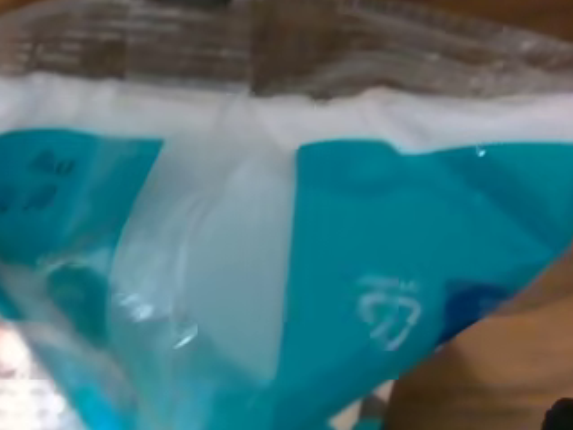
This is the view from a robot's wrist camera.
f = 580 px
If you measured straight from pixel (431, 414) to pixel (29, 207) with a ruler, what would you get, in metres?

They're about 0.105 m apart.

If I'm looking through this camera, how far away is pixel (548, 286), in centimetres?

It's roughly 13.2 cm from the lens.

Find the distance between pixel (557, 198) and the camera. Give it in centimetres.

I'd say 7.5 cm.

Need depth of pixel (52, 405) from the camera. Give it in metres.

About 0.138 m from the camera.

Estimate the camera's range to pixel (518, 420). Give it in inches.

It's 5.5 in away.

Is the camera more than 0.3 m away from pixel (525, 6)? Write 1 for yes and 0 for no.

0

